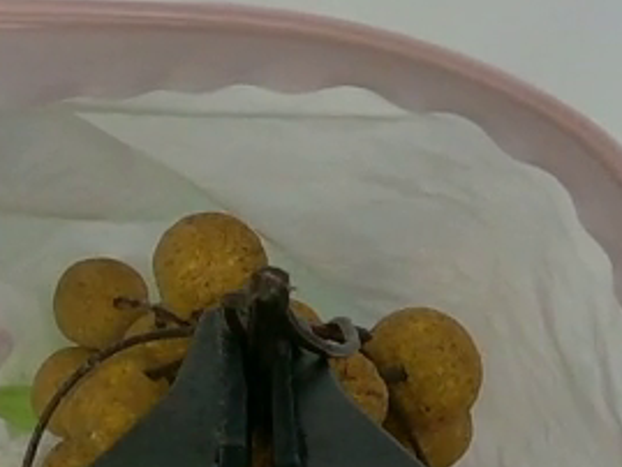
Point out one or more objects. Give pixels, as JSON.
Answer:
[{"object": "zip-top bag", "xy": [539, 257]}]

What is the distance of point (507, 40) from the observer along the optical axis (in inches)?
20.07

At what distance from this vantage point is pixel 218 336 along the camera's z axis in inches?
5.20

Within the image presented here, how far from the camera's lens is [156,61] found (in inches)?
4.32

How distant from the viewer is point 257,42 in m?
0.109

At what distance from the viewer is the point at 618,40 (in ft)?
1.709

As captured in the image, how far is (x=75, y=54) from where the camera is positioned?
107 millimetres

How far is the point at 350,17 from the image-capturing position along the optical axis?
503mm
